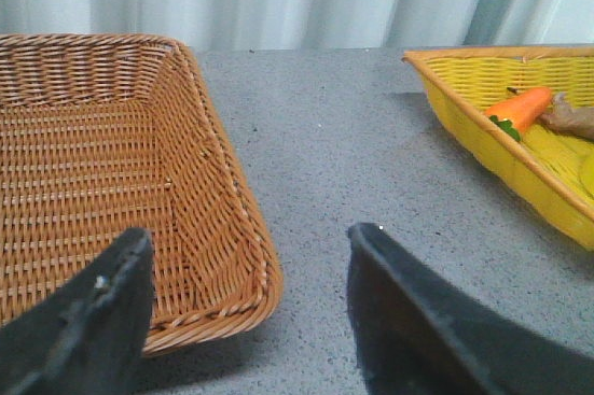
Euclidean distance to the brown wicker basket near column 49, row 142 from fingertips	36.2cm.
